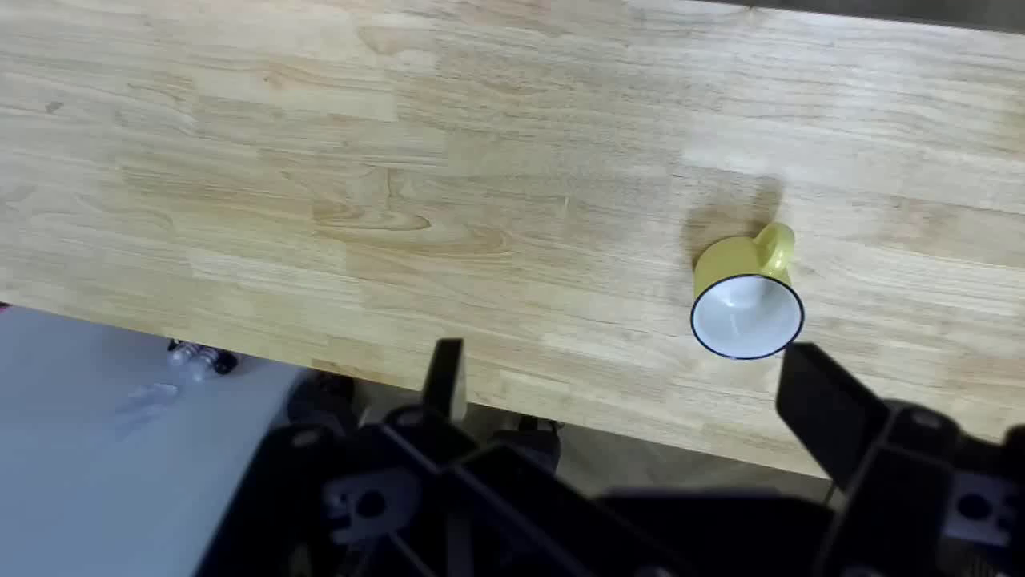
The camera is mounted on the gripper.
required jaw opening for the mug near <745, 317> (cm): 9
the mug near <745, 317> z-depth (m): 0.57
